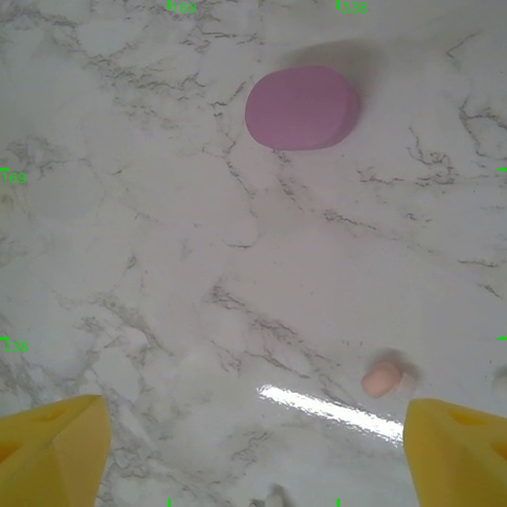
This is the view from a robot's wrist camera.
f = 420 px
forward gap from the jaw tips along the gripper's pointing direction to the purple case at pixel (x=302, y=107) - 6.1 inches
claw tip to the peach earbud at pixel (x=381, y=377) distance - 5.6 inches
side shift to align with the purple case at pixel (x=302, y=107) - Right 0.9 inches
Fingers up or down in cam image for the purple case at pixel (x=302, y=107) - Up
